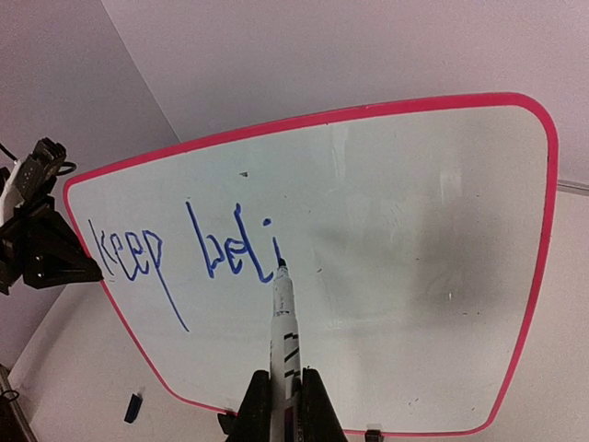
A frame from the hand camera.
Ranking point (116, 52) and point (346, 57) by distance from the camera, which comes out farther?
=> point (116, 52)
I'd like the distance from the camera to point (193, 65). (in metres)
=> 0.629 m
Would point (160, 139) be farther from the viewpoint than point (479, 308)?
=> yes
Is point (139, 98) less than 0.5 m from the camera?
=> no
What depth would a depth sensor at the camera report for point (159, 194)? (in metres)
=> 0.222 m
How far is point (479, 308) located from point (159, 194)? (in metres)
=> 0.243 m
